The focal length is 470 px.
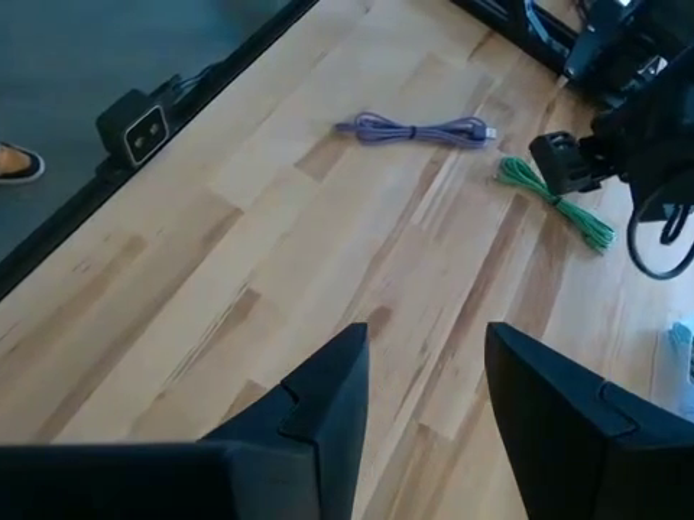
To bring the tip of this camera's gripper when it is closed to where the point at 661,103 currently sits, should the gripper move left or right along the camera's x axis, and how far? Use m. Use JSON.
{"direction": "right", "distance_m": 0.212}

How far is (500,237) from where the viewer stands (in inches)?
19.30

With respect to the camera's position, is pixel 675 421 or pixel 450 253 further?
pixel 450 253

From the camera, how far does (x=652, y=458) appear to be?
47 millimetres

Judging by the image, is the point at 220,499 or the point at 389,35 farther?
the point at 389,35

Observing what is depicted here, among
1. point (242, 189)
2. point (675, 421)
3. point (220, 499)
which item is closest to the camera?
point (220, 499)

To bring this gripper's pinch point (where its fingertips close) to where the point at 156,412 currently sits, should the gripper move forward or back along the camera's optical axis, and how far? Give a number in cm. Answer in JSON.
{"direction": "forward", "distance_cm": 25.3}

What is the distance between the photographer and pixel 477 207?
49.8 centimetres

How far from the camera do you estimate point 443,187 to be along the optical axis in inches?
19.57

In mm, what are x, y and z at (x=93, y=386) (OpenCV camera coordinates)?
(-185, 93, 359)

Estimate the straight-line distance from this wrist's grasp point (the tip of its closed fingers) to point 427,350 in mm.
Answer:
327

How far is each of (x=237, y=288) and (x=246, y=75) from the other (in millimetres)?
231

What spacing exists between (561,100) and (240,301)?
19.15 inches

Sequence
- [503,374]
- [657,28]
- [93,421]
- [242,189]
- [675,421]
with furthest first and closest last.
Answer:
[657,28], [242,189], [93,421], [503,374], [675,421]

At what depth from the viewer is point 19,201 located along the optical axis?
1231 mm

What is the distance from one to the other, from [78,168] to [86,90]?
25.6cm

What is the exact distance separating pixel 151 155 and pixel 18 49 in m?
1.304

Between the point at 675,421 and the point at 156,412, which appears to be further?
the point at 156,412

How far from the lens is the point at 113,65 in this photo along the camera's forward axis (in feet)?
4.692

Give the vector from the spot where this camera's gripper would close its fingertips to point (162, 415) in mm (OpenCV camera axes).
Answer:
(-157, 98, 253)

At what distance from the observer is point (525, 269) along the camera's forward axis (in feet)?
1.583

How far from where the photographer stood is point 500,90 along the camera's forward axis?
1.886 feet

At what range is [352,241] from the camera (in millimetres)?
448

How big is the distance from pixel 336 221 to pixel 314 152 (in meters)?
0.079

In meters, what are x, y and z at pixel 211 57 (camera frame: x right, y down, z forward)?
(-0.424, -0.643, 1.518)

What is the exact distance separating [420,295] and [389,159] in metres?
0.152

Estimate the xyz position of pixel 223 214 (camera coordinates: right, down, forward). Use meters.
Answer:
(-0.110, -0.041, 0.431)
